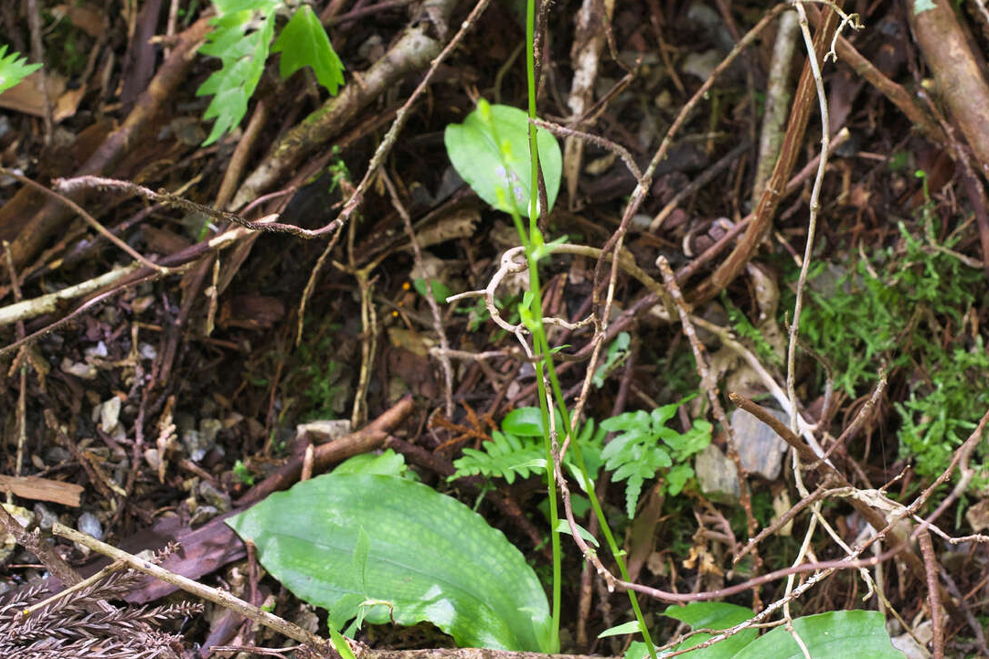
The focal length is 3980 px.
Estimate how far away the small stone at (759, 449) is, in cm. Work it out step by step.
Edge pixels: (736, 409), (773, 480)
Actual span ≈ 3.3 cm
Apparent span = √((773 − 736)² + (480 − 409)²) = 80 px
Distance = focal length × actual span ÷ apparent span = 3980 × 3.3 ÷ 80 = 164.2 cm
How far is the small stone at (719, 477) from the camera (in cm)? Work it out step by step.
Edge pixels: (709, 443), (733, 503)
Actual span ≈ 2.7 cm
Apparent span = √((733 − 709)² + (503 − 443)²) = 65 px
Distance = focal length × actual span ÷ apparent span = 3980 × 2.7 ÷ 65 = 165.3 cm
